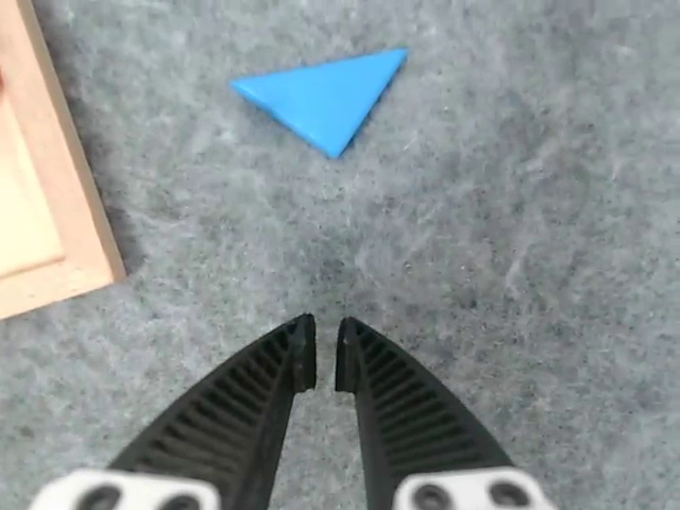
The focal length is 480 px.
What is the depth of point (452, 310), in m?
0.144
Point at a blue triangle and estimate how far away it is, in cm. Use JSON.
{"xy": [322, 101], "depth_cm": 13.0}
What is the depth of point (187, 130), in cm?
13.3
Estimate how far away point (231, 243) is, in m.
0.136
